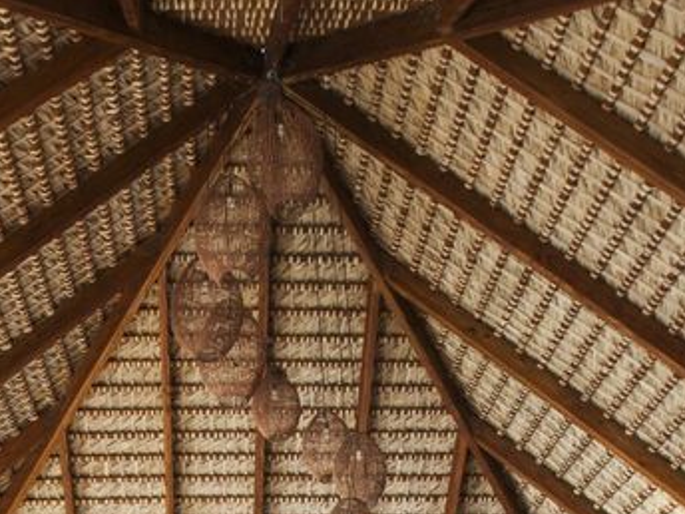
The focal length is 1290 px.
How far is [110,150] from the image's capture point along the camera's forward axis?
18.2 feet

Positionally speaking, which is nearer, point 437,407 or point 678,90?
point 678,90

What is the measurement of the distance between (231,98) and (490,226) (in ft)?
4.13

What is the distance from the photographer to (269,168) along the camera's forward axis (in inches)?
183

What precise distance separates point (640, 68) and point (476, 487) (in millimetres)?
3667

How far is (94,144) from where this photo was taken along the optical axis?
544cm

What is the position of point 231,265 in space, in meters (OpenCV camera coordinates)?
(-0.41, 0.03, 4.81)

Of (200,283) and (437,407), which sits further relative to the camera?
(437,407)

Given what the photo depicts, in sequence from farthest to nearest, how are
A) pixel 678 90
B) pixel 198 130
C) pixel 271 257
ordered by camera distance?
1. pixel 271 257
2. pixel 198 130
3. pixel 678 90

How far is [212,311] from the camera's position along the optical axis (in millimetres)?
4818

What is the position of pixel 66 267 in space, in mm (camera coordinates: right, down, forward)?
(-1327, 54, 6156)

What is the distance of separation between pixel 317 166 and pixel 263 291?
6.43 feet

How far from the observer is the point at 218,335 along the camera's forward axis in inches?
189

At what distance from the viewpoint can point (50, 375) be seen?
683cm

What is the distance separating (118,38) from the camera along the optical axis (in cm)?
452

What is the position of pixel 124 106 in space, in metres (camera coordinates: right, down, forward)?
(-0.91, -0.63, 5.33)

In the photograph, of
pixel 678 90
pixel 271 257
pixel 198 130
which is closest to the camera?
pixel 678 90

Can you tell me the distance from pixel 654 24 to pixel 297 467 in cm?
388

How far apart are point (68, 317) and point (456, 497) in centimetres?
265

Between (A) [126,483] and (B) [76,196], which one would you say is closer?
(B) [76,196]

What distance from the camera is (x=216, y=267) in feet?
15.8

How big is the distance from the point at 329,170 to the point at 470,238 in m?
0.76

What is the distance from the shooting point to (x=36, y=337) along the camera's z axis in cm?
633
